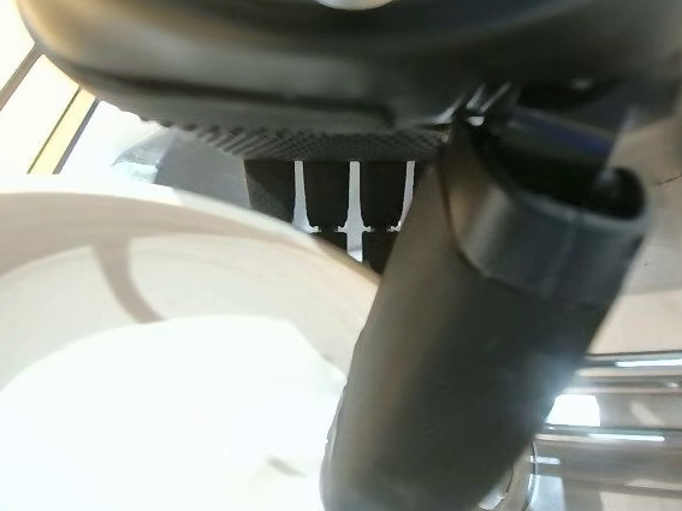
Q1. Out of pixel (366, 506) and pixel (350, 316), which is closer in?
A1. pixel (366, 506)

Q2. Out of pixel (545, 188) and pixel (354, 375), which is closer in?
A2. pixel (545, 188)

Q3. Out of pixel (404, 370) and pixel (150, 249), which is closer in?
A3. pixel (404, 370)

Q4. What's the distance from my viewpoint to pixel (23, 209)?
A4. 9.9 cm

